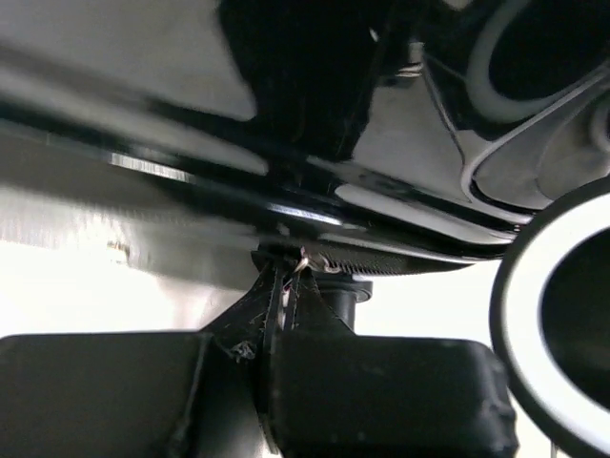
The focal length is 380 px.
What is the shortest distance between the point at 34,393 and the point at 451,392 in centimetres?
3.4

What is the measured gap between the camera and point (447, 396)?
0.030 metres

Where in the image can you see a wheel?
(558, 325)

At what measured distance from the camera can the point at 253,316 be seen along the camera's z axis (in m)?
0.092

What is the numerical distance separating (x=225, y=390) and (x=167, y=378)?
1.7cm

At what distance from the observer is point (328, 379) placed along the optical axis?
0.102 ft

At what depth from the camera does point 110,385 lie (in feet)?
0.101

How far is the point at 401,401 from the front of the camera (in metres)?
0.030

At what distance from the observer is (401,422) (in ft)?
0.095

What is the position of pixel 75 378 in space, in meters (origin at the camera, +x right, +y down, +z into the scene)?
(-0.019, 0.012, 0.031)

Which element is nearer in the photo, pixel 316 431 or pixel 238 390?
pixel 316 431

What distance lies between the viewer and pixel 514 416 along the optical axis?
0.100 feet

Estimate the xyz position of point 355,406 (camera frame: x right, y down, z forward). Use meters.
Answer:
(0.004, 0.014, 0.030)

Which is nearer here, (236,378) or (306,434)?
(306,434)

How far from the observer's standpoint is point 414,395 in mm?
30
